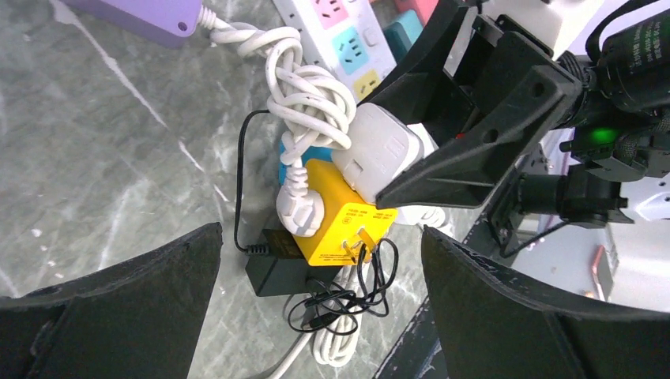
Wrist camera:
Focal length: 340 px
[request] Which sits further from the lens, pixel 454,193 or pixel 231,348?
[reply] Pixel 231,348.
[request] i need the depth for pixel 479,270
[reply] 9.3 cm.
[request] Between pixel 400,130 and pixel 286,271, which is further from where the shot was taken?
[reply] Pixel 286,271.
